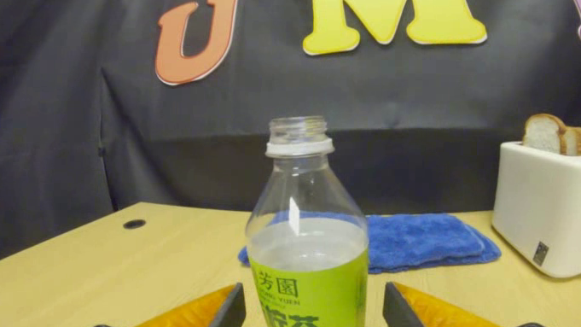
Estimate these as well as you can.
Pixel [321, 309] lies at roughly 12 centimetres from the camera.
The range from the camera to pixel [527, 247] is 25 centimetres.
The depth of pixel [107, 49] is 88 centimetres.
